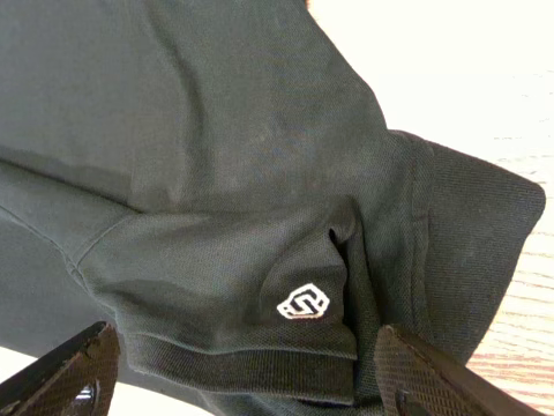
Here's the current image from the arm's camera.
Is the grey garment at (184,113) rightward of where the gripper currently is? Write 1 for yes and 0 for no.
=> 0
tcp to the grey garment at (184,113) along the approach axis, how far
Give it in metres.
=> 0.149
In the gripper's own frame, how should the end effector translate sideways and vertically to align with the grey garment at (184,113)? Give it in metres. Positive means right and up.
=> (-0.037, 0.030)
